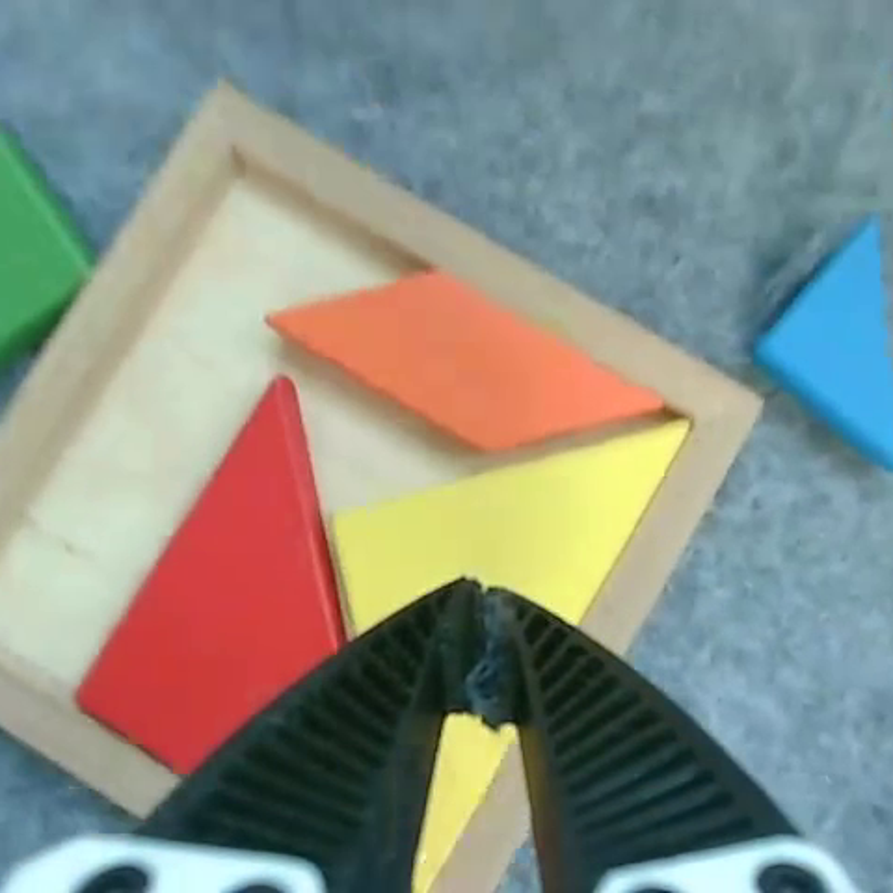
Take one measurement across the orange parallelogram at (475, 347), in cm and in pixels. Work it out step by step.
Actual size ≈ 2.9 cm
Endpoints: (431, 424), (499, 306)
Size in pixels = sqrt((499 - 431)^2 + (424 - 306)^2) = 136 px
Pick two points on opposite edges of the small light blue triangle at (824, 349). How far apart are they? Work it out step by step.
Actual size ≈ 2.7 cm
Endpoints: (754, 358), (887, 342)
Size in pixels = sqrt((887 - 754)^2 + (358 - 342)^2) = 134 px
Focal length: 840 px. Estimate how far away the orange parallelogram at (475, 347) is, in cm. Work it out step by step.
Depth = focal length * actual size / size in pixels = 840 * 2.9 / 136 = 17.9 cm
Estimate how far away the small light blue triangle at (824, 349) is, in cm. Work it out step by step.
Depth = focal length * actual size / size in pixels = 840 * 2.7 / 134 = 16.9 cm
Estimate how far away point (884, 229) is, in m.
0.189
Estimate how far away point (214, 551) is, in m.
0.173
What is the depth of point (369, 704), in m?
0.099
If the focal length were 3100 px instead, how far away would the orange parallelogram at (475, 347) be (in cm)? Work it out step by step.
Depth = focal length * actual size / size in pixels = 3100 * 2.9 / 136 = 66.1 cm
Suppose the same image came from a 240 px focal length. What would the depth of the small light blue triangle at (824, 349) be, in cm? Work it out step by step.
Depth = focal length * actual size / size in pixels = 240 * 2.7 / 134 = 4.8 cm
